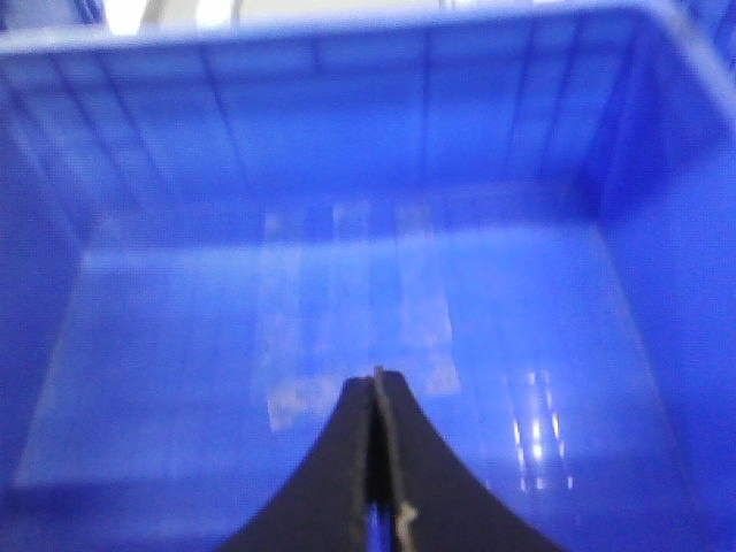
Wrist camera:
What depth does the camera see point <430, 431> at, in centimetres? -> 9.0 cm
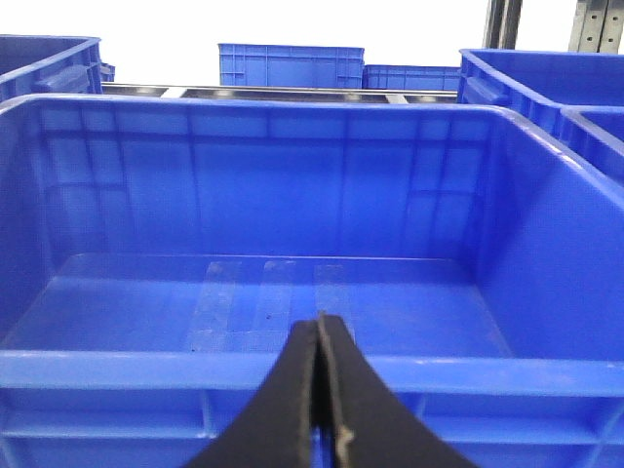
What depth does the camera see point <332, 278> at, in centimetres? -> 43.8 cm
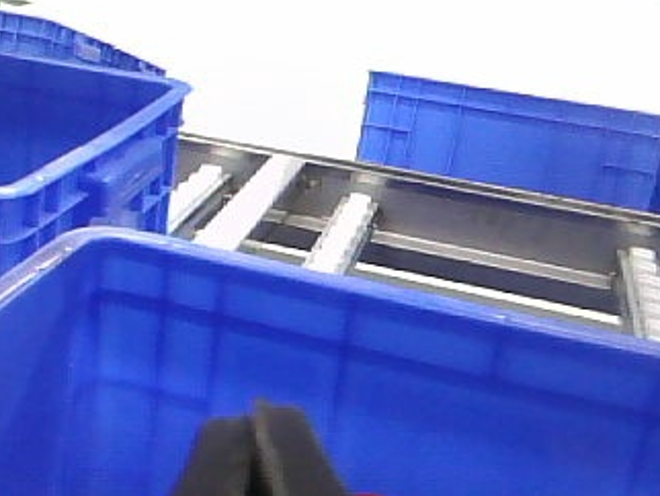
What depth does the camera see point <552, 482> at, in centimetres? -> 46.2 cm
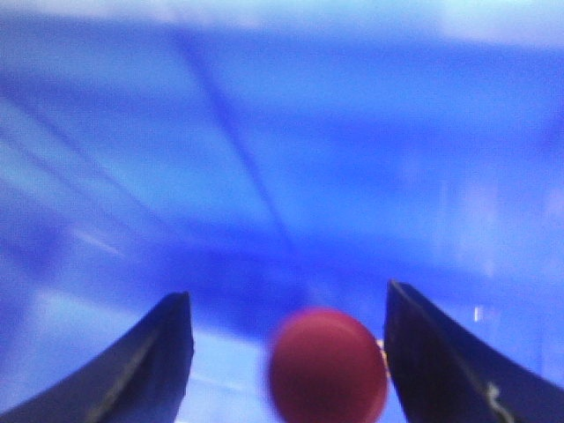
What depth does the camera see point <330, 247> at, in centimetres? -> 17.6 cm
